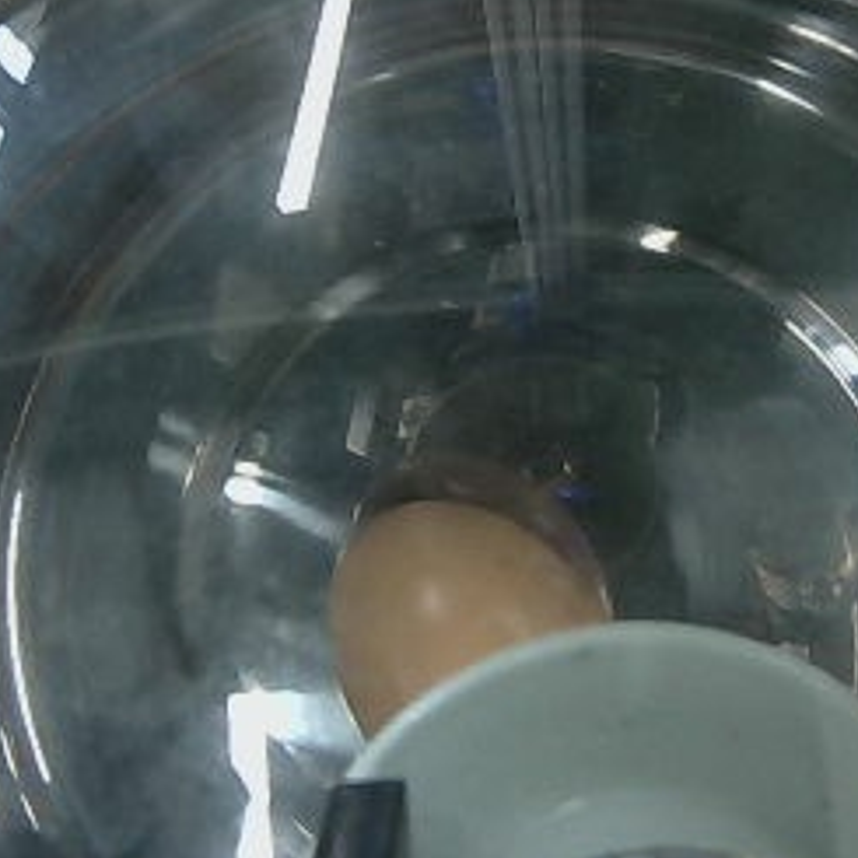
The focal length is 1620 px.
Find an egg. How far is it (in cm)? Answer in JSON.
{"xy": [439, 586], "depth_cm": 27.3}
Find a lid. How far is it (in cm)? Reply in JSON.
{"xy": [159, 239], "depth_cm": 23.7}
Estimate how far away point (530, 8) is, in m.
0.222
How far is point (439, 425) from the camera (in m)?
0.284
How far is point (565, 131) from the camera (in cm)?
25.4
